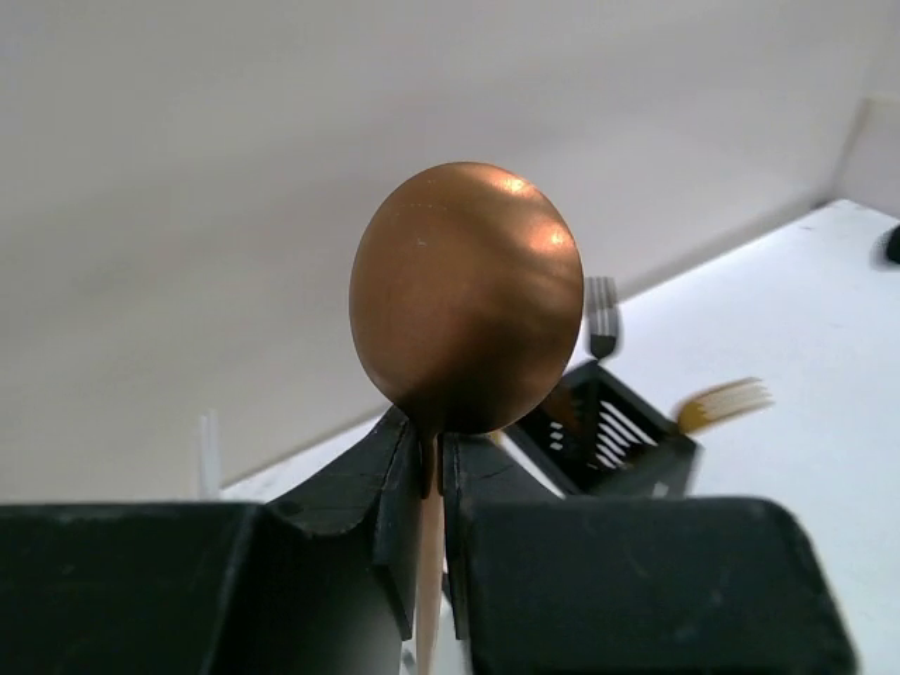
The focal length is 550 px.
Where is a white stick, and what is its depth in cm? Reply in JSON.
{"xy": [208, 457], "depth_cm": 30.7}
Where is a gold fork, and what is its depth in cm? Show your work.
Position in the image: (724, 405)
Edge pixels: (676, 421), (765, 387)
Span in the image = √((765 - 676)² + (421 - 387)²) = 95 px
True span ≈ 5.5 cm
Distance = focal length · true span / span in the image = 550 · 5.5 / 95 = 31.8 cm
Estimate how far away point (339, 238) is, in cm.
44.5
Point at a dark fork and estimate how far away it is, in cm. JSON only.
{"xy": [602, 317], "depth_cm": 40.3}
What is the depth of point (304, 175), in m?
0.401
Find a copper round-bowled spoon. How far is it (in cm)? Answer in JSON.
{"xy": [467, 317], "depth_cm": 10.1}
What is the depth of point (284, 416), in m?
0.519
